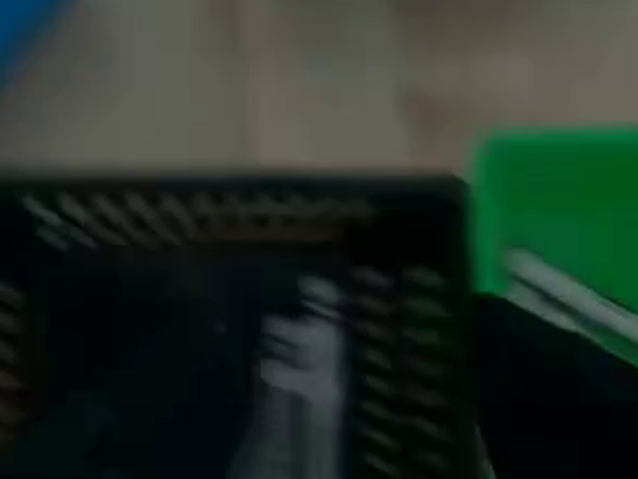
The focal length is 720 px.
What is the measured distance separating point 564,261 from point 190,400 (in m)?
0.169

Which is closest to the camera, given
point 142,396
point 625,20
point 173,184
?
point 142,396

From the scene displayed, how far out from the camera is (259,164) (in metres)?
0.200

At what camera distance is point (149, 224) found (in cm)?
16.0

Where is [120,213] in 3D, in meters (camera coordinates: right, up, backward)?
(-0.042, 0.006, -0.151)

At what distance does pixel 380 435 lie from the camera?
0.188m

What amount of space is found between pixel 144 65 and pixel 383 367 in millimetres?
103

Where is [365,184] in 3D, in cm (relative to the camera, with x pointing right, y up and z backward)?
(1.0, 1.2, -15.1)

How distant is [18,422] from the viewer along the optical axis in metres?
0.171

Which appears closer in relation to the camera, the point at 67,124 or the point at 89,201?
the point at 89,201

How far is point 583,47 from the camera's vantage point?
0.753 feet

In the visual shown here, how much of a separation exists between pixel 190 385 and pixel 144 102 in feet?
0.435

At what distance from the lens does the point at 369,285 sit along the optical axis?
0.627 feet

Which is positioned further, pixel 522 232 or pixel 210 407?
pixel 522 232

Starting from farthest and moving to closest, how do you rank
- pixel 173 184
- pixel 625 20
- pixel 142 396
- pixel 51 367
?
pixel 625 20 → pixel 51 367 → pixel 173 184 → pixel 142 396

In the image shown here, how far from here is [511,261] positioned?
0.688 ft

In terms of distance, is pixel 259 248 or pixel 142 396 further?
pixel 259 248

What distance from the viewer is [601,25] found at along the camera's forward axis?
232mm

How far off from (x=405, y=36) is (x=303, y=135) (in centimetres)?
4.5

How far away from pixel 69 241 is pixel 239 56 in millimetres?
72

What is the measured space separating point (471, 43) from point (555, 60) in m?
0.029

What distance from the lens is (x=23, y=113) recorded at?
0.601 feet

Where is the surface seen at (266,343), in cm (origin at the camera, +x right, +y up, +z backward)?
(-1.4, -2.7, -19.2)
